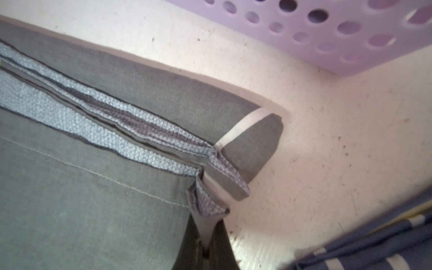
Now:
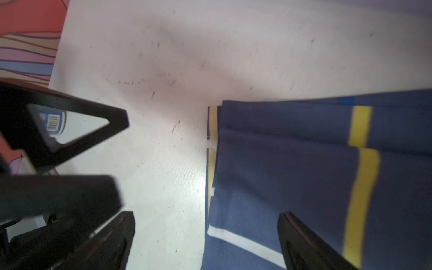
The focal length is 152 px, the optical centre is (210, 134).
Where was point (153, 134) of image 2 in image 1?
out of view
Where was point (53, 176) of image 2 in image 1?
moved
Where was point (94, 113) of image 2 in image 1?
moved
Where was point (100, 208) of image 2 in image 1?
moved
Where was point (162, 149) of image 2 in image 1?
out of view
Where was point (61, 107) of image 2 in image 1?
moved
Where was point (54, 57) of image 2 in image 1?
out of view
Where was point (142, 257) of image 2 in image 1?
out of view
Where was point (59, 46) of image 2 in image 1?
out of view
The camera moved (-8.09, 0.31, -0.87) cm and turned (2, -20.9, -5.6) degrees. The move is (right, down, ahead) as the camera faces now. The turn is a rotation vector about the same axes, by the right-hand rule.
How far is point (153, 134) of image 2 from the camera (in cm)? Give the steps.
Same point in image 1: out of view, so can't triangulate
Depth ≈ 20.5 cm
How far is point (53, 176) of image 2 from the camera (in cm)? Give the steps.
Same point in image 1: it moved, so can't triangulate
Depth ≈ 6.0 cm
